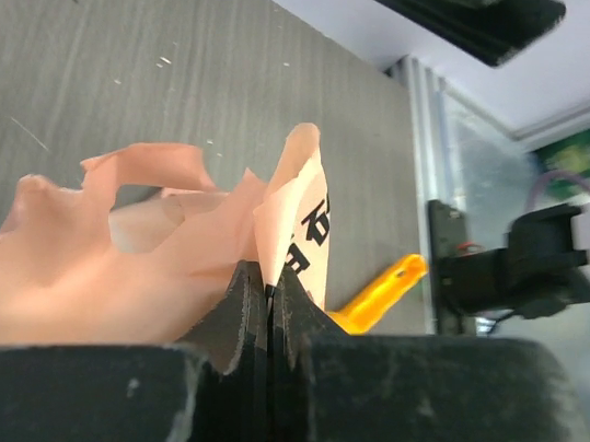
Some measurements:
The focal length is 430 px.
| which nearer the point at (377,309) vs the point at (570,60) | The point at (377,309). |
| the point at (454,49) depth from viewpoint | 0.578 metres. |
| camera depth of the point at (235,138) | 0.358 metres. |
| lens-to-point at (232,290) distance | 0.113 metres. |
